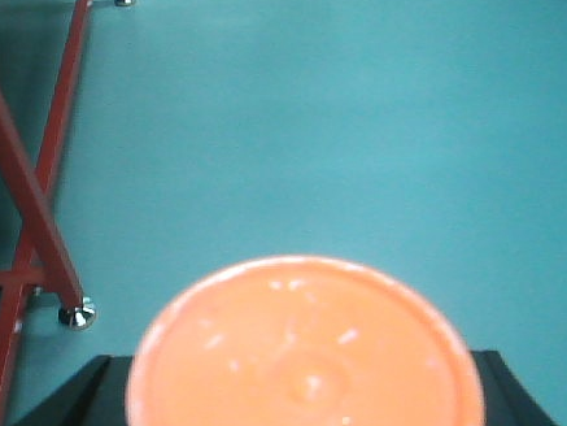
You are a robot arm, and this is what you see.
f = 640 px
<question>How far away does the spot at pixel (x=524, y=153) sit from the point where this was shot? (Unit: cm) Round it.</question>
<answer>166cm</answer>
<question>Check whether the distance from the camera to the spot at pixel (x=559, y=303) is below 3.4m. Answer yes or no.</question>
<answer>Yes</answer>
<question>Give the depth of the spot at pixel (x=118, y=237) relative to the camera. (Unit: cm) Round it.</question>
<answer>154cm</answer>
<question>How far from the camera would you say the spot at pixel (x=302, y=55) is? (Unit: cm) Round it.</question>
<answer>203cm</answer>
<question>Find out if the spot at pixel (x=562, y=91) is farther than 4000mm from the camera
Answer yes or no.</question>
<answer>No</answer>
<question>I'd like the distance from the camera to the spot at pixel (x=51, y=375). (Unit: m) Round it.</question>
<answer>1.27m</answer>
